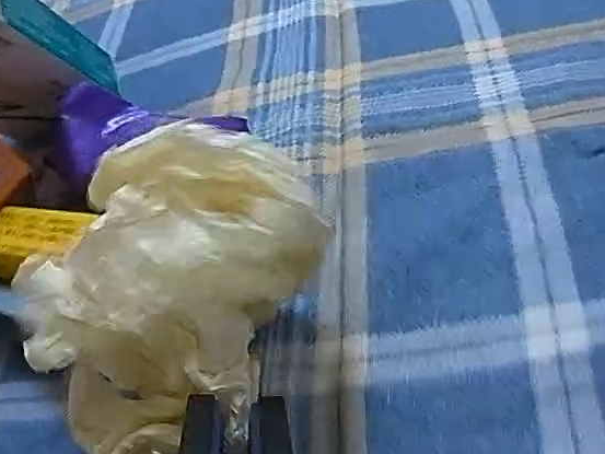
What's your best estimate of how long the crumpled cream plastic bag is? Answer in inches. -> 2.8 inches.
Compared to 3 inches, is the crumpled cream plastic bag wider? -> No.
